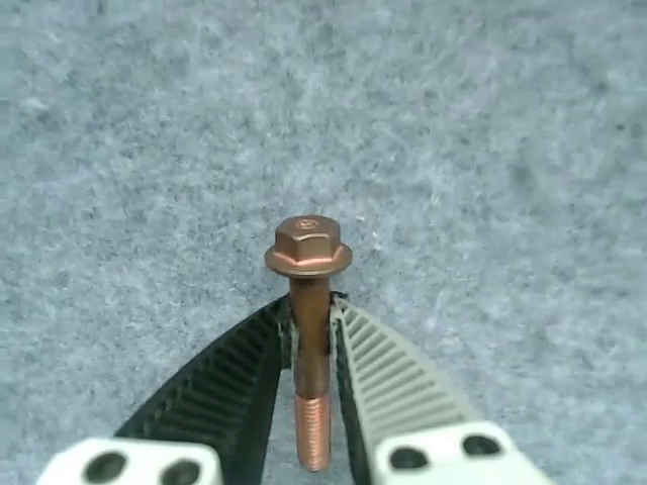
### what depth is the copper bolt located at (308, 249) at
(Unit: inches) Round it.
About 4 in.

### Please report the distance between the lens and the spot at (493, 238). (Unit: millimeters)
126 mm or so.

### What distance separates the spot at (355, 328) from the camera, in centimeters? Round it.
Depth: 11 cm.

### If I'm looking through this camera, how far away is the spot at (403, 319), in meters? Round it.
Maybe 0.14 m.

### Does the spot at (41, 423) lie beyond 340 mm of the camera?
no

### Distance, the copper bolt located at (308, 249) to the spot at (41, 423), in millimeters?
It's about 142 mm.

